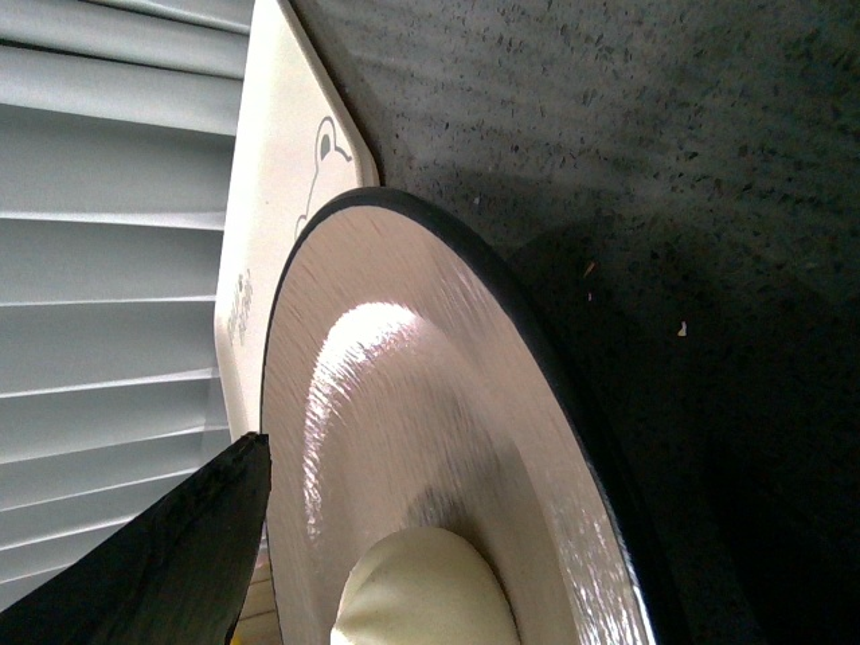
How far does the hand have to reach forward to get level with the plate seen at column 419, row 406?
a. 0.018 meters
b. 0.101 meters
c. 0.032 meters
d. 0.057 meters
d. 0.057 meters
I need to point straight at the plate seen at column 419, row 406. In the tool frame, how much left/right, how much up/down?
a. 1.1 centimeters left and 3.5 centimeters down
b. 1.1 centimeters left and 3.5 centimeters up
a. 1.1 centimeters left and 3.5 centimeters down
